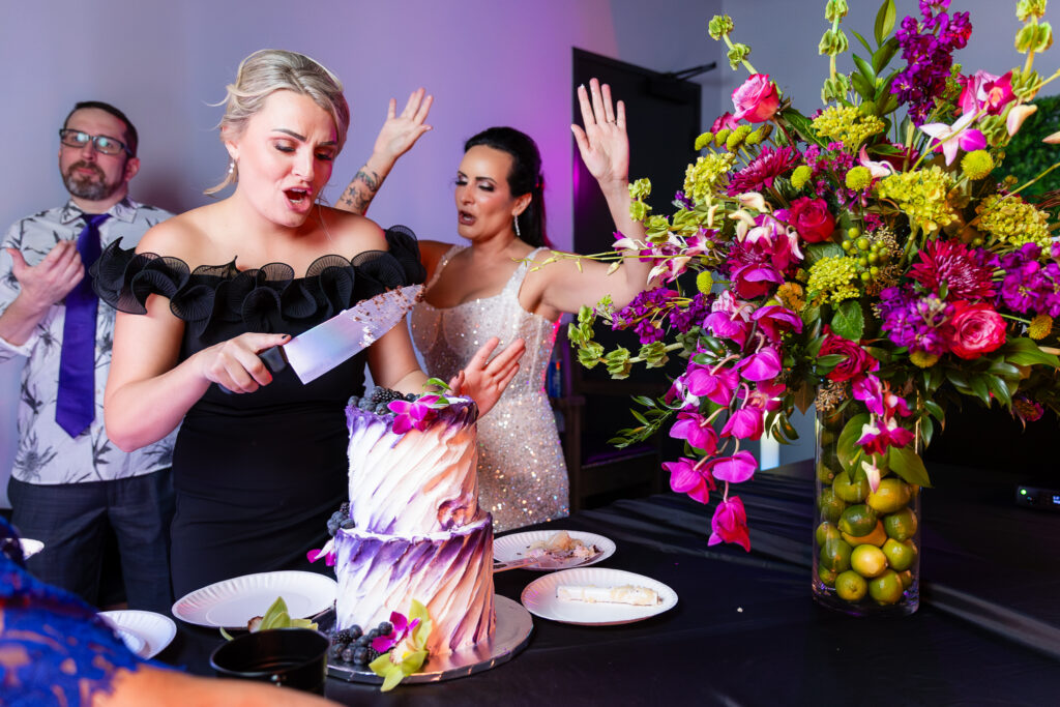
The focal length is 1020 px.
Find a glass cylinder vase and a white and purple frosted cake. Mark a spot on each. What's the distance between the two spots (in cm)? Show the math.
Glass cylinder vase: pixel (863, 525), depth ~ 128.0 cm
White and purple frosted cake: pixel (416, 527), depth ~ 117.7 cm
Gap in the image plane ~ 54.9 cm
Depth gap = 128.0 - 117.7 = 10.3 cm
Total distance = sqrt(gap in the image plane**2 + depth gap**2) = sqrt(54.9**2 + 10.3**2) = 55.9 cm
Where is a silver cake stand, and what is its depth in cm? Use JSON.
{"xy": [461, 658], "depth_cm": 117.8}
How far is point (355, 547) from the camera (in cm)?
117.5
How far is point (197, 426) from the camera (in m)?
1.794
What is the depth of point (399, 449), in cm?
116.9
